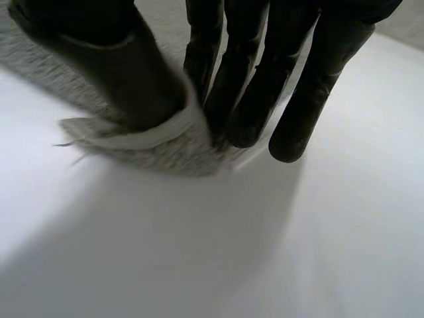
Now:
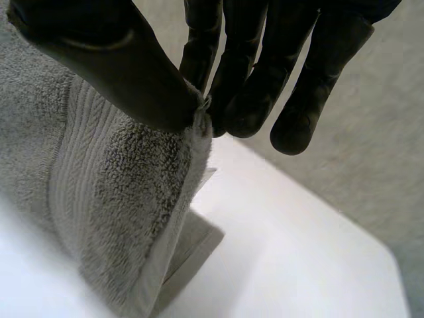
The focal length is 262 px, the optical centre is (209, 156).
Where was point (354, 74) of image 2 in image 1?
out of view
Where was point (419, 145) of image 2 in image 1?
out of view
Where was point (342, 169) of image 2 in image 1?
out of view
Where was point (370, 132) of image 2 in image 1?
out of view
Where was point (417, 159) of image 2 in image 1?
out of view
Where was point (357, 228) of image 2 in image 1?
out of view
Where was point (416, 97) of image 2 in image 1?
out of view
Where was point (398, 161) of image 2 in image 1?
out of view
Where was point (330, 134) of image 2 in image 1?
out of view
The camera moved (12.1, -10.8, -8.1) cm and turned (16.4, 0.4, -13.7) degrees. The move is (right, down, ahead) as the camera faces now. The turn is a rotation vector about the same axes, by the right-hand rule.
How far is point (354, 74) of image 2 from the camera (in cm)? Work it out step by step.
Same point in image 1: out of view, so can't triangulate
Depth ≈ 57.2 cm
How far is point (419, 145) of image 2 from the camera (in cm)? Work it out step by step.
Same point in image 1: out of view, so can't triangulate
Depth ≈ 55.0 cm
